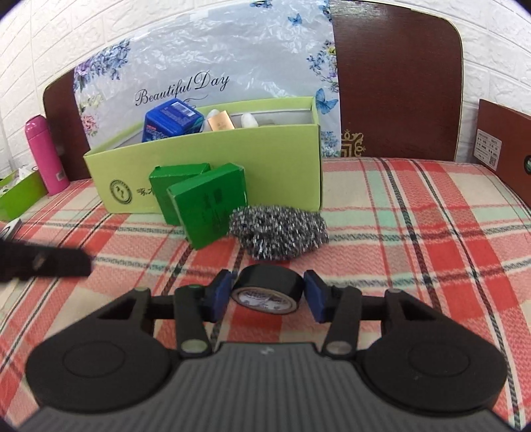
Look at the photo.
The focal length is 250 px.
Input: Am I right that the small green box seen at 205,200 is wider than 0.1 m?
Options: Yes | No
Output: No
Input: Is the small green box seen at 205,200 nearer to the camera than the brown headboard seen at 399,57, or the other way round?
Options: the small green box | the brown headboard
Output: the small green box
